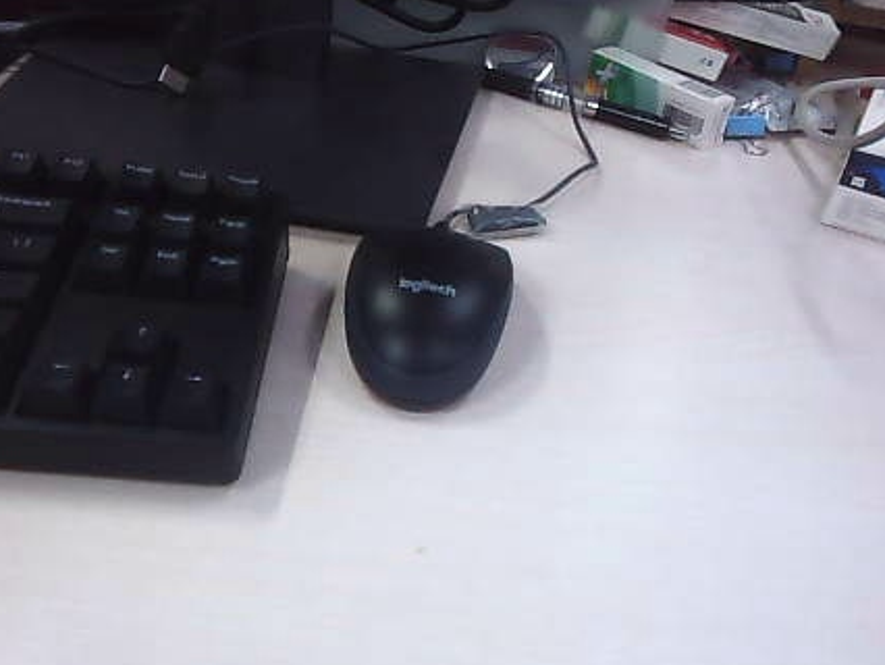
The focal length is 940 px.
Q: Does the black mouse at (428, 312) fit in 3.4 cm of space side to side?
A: no
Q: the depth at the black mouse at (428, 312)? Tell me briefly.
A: Close to 32.4 cm.
